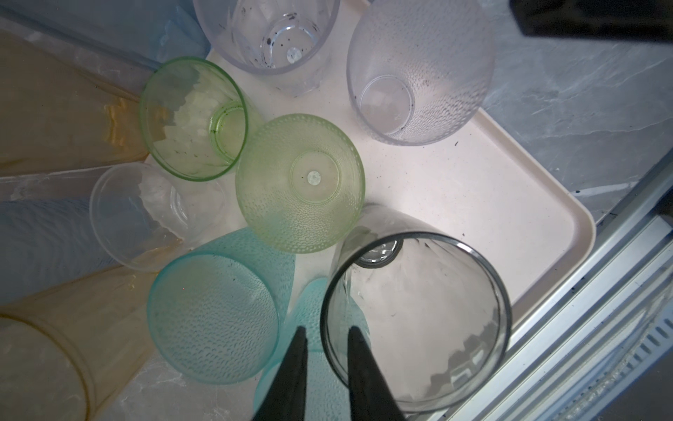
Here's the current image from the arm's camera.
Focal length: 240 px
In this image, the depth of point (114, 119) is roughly 0.179m.
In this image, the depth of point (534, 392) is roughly 0.264m.
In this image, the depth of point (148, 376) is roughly 0.288m.
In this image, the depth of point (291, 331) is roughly 0.152m.
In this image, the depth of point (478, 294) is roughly 0.116m.
